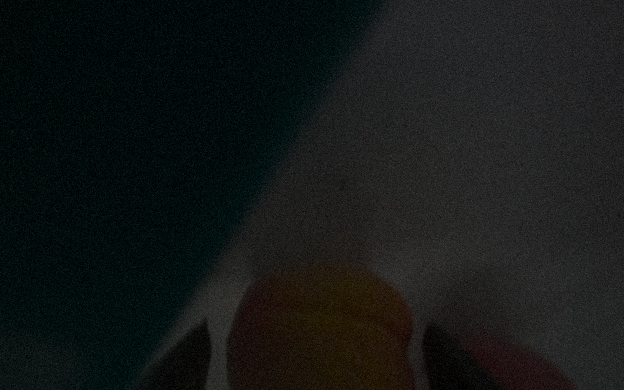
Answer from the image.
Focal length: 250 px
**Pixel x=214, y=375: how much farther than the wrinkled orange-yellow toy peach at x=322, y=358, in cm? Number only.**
6.0

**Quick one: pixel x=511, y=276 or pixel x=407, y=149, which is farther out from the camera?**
pixel x=511, y=276

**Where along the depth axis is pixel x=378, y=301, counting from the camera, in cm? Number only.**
8.5

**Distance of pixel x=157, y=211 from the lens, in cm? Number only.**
11.0

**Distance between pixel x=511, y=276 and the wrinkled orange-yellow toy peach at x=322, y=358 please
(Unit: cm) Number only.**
13.7

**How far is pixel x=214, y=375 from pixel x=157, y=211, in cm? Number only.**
8.7

